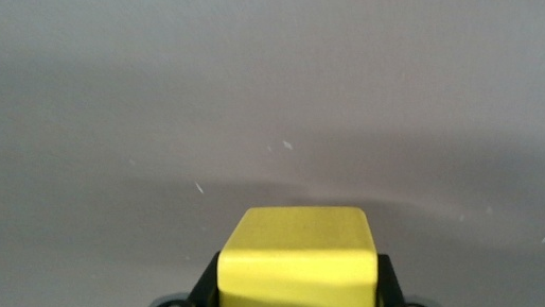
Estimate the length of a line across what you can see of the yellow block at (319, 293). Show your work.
Actual size: about 4.8 cm
Endpoints: (220, 293), (374, 293)
Apparent size = 374 - 220 = 154 px
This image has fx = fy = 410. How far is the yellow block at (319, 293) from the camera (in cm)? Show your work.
Depth = focal length * actual size / apparent size = 410 * 4.8 / 154 = 12.8 cm
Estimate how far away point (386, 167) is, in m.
0.218
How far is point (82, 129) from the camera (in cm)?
21.6
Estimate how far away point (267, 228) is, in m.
0.149
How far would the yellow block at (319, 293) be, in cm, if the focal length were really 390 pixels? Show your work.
Depth = focal length * actual size / apparent size = 390 * 4.8 / 154 = 12.2 cm
